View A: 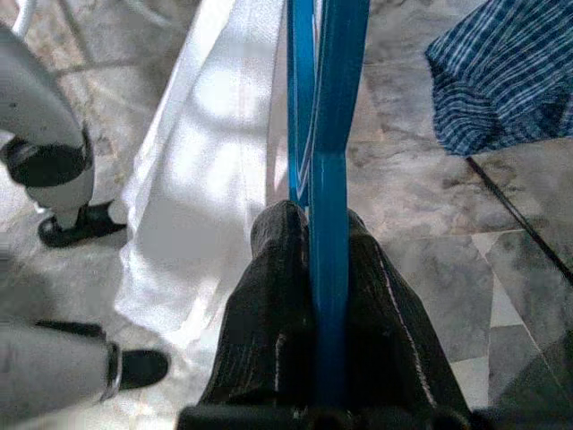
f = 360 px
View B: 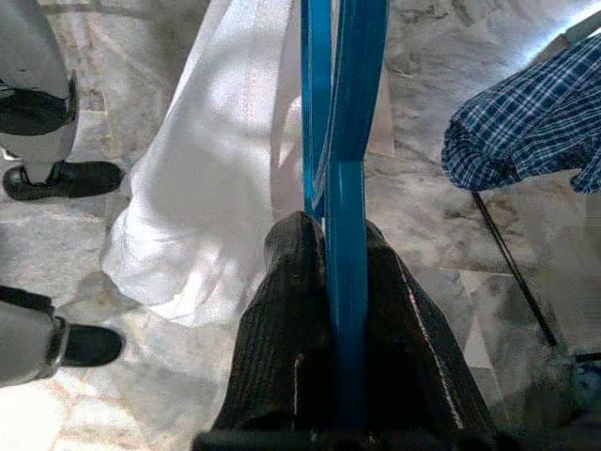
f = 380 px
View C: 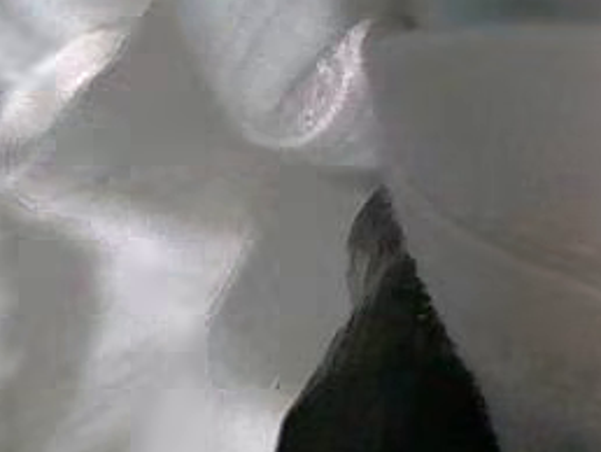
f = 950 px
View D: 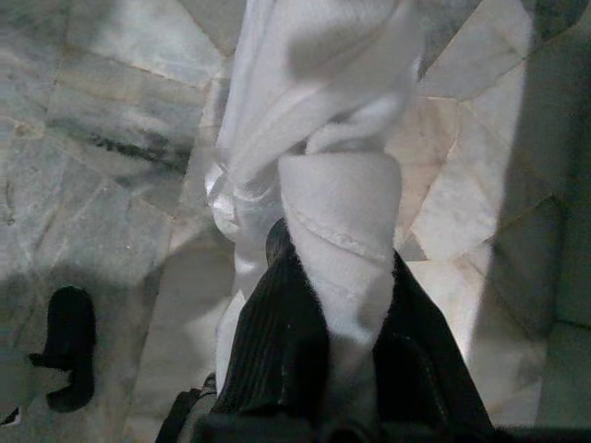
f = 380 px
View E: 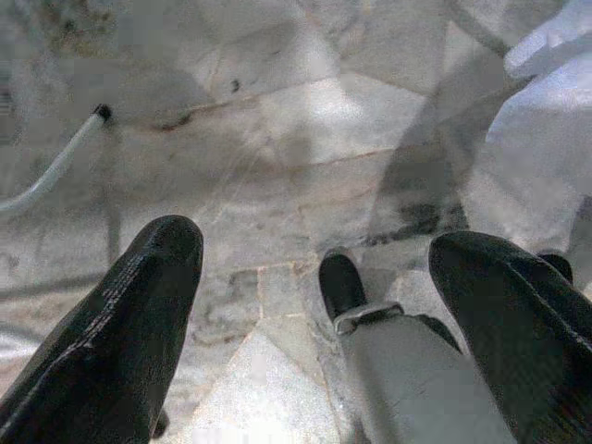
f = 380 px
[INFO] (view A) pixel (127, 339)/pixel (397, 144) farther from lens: Pixel (397, 144)
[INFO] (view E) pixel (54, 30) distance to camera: 713 mm
